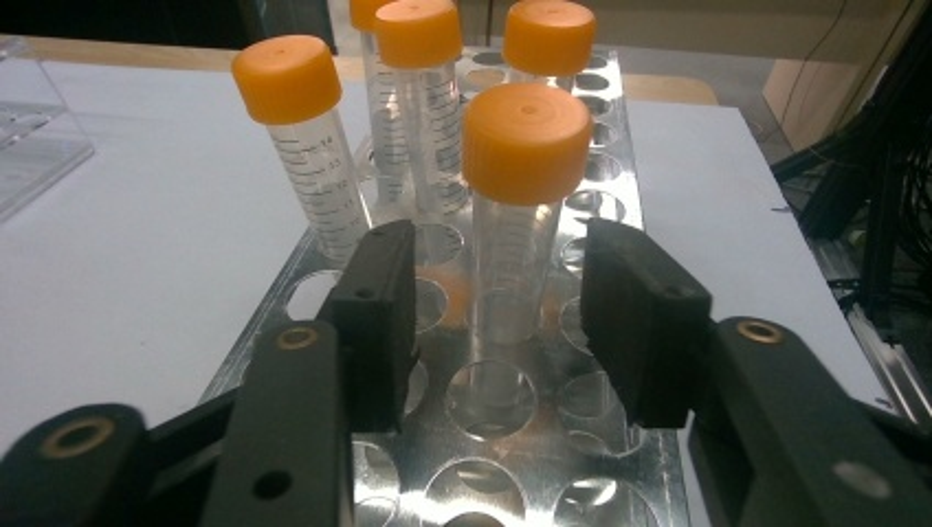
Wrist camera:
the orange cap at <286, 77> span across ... 19 millimetres
